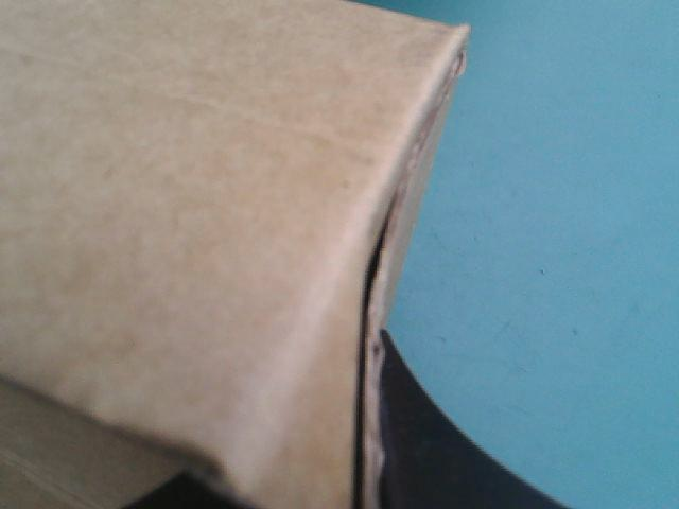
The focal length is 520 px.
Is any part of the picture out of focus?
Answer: Yes, parts of it are blurry.
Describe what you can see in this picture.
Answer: A brown cardboard object, seen very close up and somewhat blurry, fills the left side of the view. To its right is a plain blue surface with a few tiny dark specks. A dark shadow falls near the bottom, beside the cardboard's edge.
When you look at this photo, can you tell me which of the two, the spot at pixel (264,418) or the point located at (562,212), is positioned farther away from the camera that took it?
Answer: point located at (562,212)
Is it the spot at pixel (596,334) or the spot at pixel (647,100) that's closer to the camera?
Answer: spot at pixel (596,334)
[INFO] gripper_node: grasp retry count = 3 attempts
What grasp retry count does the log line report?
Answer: 3 attempts
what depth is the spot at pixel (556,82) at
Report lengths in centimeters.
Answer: 34.0
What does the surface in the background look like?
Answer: A plain blue surface
